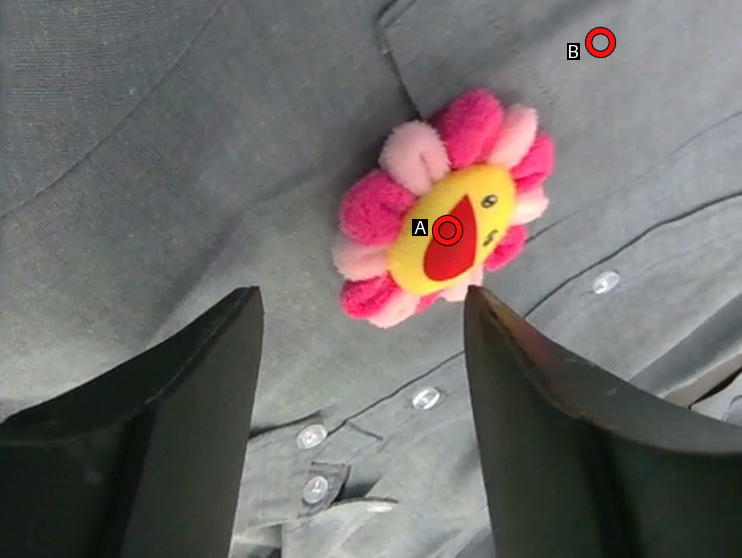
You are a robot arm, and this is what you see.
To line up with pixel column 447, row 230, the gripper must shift right.
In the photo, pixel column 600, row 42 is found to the right of the gripper.
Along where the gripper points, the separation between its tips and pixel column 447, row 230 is 16 millimeters.
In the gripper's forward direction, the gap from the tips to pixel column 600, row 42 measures 56 millimeters.
